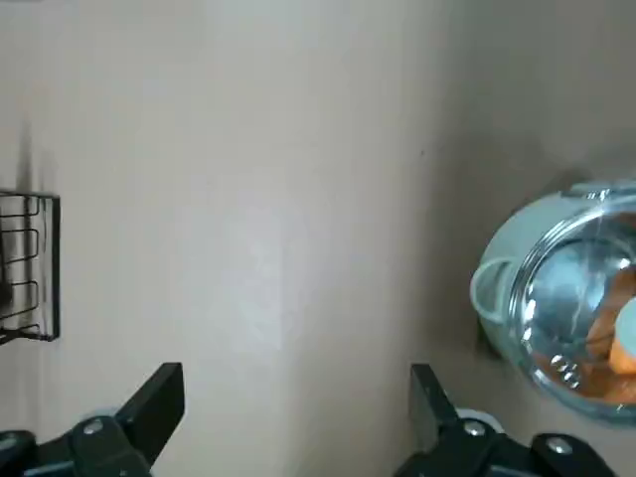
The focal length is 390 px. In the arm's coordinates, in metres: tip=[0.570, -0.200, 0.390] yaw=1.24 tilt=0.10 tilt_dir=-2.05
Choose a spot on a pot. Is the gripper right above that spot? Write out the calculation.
Pot: at (561, 309)
Going straight down, the gripper lands at: (345, 249)
Error right in the picture ≈ 0.273 m
Error up in the picture ≈ -0.069 m
Picture right, in the arm's axes = (cos(yaw), sin(yaw)) = (cos(1.24), sin(1.24)) = (0.325, 0.946)
Picture up, in the arm's axes = (-sin(yaw), cos(yaw)) = (-0.946, 0.325)
Move = error right · picture right + error up · picture up = 0.273 · (0.325, 0.946) + (-0.069) · (-0.946, 0.325) = (0.154, 0.236) m
New position = tip + move = (0.570, -0.200) + (0.154, 0.236) = (0.724, 0.036) m
Distance to move = √(0.154² + 0.236²) = 0.282 m
Lined up (within 0.02 m)? 0.282 ≥ 0.02, so no
